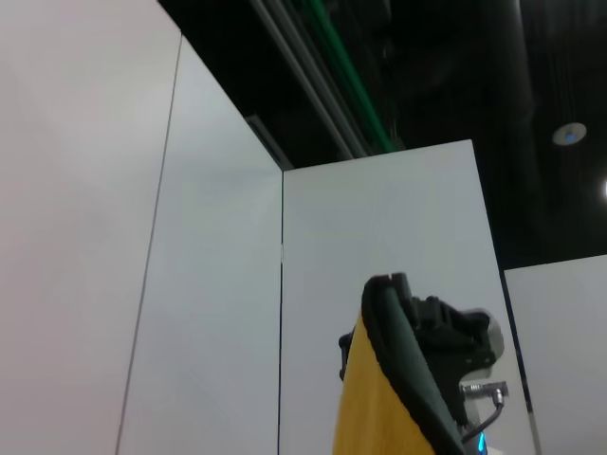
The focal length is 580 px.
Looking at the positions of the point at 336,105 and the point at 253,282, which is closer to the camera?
the point at 253,282

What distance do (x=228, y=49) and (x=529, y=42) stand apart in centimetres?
157.8

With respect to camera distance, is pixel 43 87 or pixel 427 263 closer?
pixel 43 87

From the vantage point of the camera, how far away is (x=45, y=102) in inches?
23.51

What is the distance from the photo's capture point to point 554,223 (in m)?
4.523

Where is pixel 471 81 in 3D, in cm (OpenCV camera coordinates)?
(97.3, -83.4, 324.6)

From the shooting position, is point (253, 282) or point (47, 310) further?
point (253, 282)

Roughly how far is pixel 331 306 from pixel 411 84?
2.500 m

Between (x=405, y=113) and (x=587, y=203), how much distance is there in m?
1.727

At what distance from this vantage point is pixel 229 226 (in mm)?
955

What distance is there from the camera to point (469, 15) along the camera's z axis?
2843 mm

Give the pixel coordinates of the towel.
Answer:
(389, 399)

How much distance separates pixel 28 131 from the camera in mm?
566

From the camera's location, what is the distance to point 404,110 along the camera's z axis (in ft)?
11.452

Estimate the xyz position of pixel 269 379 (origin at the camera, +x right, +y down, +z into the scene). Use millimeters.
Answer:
(-46, 251, 971)

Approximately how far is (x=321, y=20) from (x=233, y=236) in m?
1.817

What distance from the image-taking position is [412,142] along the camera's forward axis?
3.750 m

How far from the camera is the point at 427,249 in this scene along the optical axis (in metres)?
1.061
